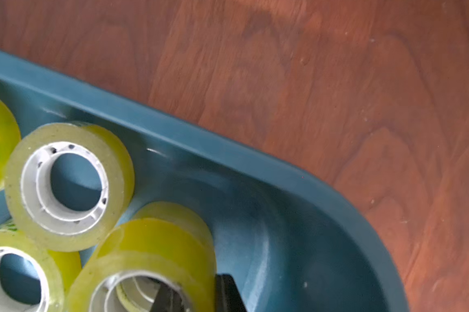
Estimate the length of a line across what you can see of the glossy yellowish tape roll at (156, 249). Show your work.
Physical size ≈ 4.3 cm
Edges: (70, 291), (213, 294)
Size in pixels = √((213 − 70)² + (294 − 291)²) = 143 px
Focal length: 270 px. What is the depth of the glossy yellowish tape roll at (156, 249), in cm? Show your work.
Depth = focal length × physical size ÷ size in pixels = 270 × 4.3 ÷ 143 = 8.1 cm
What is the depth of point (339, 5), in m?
0.127
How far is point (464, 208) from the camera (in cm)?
13.7
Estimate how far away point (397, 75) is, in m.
0.131
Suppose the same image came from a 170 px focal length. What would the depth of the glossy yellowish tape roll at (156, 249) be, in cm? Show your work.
Depth = focal length × physical size ÷ size in pixels = 170 × 4.3 ÷ 143 = 5.1 cm
